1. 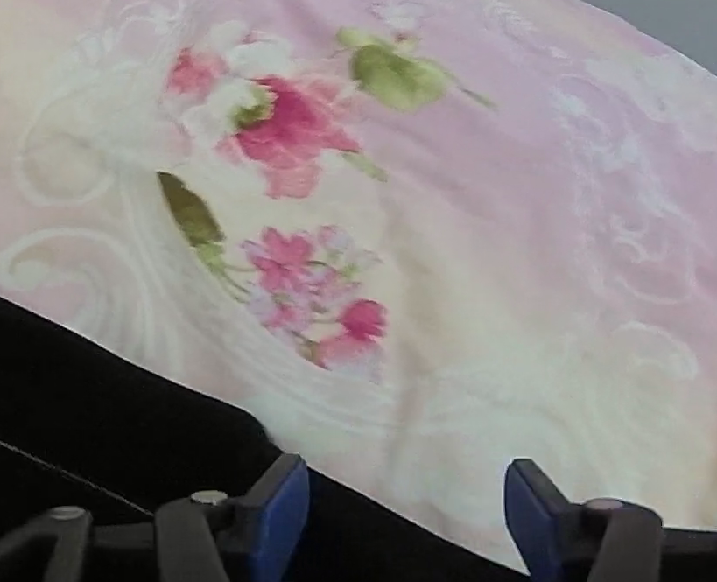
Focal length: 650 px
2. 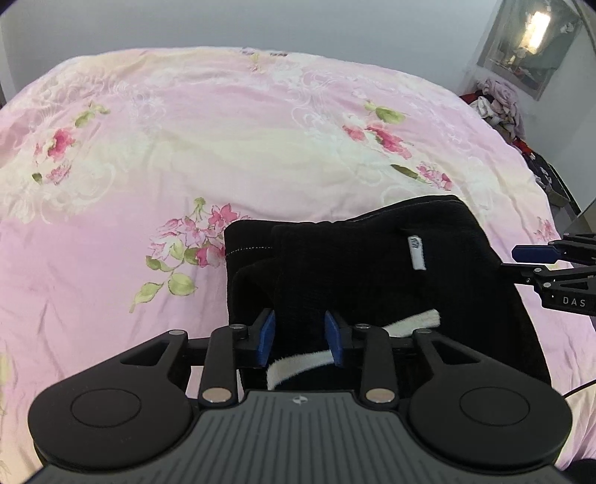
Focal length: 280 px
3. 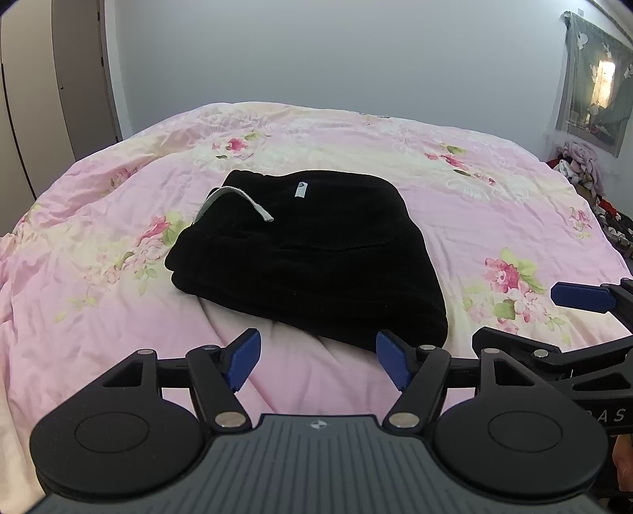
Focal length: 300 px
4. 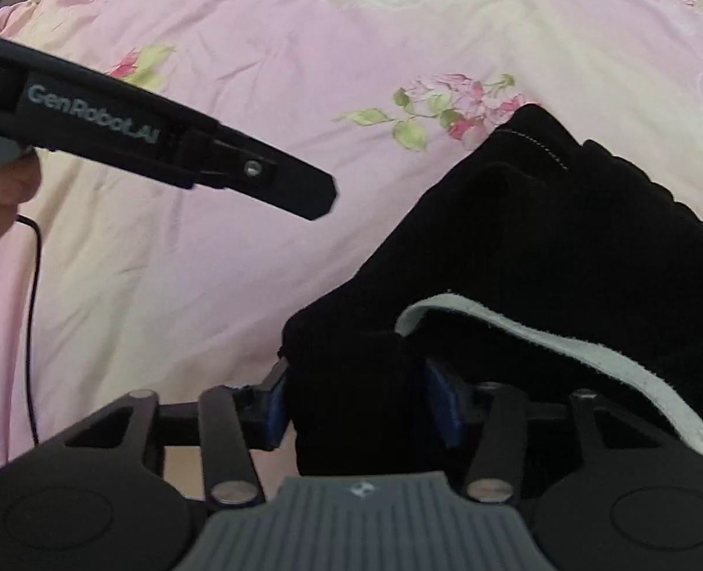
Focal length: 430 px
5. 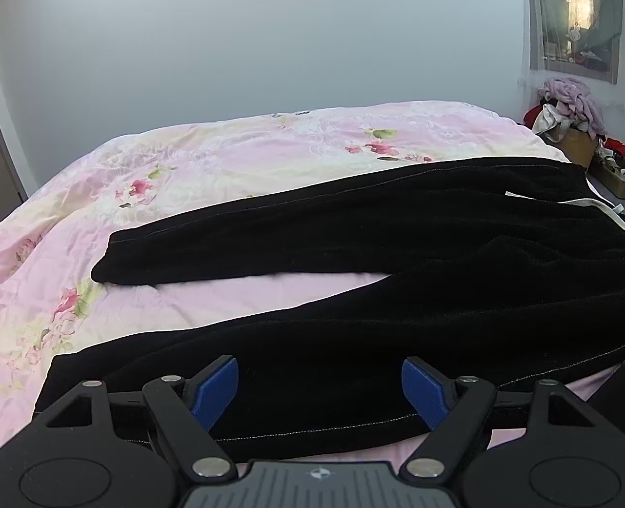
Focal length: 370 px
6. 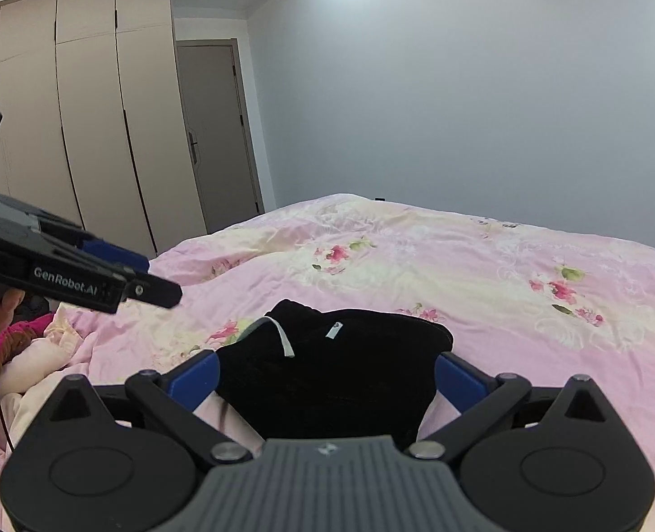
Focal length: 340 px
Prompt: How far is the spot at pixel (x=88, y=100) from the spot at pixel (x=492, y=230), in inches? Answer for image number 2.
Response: The real-world distance between the spot at pixel (x=88, y=100) and the spot at pixel (x=492, y=230) is approximately 32.1 in.

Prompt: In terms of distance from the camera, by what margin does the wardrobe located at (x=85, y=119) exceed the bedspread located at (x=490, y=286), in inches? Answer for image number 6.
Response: The difference in camera distance, the wardrobe located at (x=85, y=119) minus the bedspread located at (x=490, y=286), is 34.5 in.

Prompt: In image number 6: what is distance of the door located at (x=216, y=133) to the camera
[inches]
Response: The distance between the lens and the door located at (x=216, y=133) is 111.8 in.

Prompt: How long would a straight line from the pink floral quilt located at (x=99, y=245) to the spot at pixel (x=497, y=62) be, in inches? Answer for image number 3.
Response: Taking depth into account, the pink floral quilt located at (x=99, y=245) and the spot at pixel (x=497, y=62) are 87.9 in apart.

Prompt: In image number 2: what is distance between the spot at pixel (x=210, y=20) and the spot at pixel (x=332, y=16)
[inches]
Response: distance from the spot at pixel (x=210, y=20) to the spot at pixel (x=332, y=16) is roughly 26.4 in

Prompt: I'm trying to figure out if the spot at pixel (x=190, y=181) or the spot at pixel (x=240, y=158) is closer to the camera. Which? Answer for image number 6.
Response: Comparing the spot at pixel (x=190, y=181) with the spot at pixel (x=240, y=158), the nearer to the camera is the spot at pixel (x=190, y=181).

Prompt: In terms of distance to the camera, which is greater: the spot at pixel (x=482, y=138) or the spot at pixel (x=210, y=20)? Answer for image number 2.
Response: Between the spot at pixel (x=482, y=138) and the spot at pixel (x=210, y=20), the object deeper in the scene is the spot at pixel (x=210, y=20).

